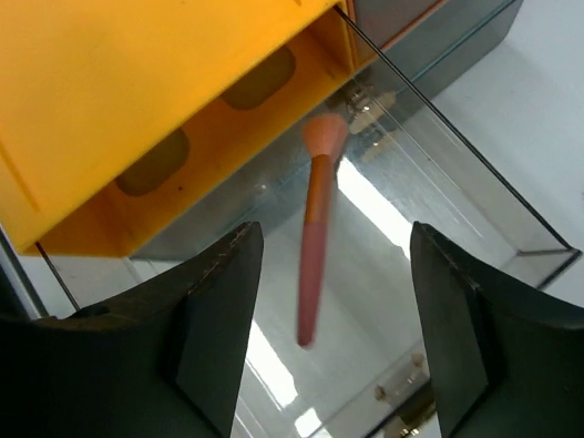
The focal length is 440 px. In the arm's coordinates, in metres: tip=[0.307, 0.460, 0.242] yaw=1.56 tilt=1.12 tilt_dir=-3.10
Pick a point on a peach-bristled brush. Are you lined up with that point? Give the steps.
Peach-bristled brush: at (327, 130)
Where the gripper would land if lowered vertically: (369, 264)
Gap right in the image ~ -0.011 m
Gap up in the image ~ 0.059 m
Image right, in the arm's axes = (cos(yaw), sin(yaw)) = (cos(1.56), sin(1.56)) = (0.011, 1.000)
Image up, in the arm's axes = (-sin(yaw), cos(yaw)) = (-1.000, 0.011)
Move = gap right * image right + gap up * image up = -0.011 * (0.011, 1.000) + 0.059 * (-1.000, 0.011) = (-0.059, -0.010) m
Target = tip + move = (0.307, 0.460) + (-0.059, -0.010) = (0.248, 0.450) m
Length of the move = sqrt((-0.059)**2 + (-0.010)**2) = 0.060 m
Lined up (within 0.02 m)? 0.060 >= 0.02, so no
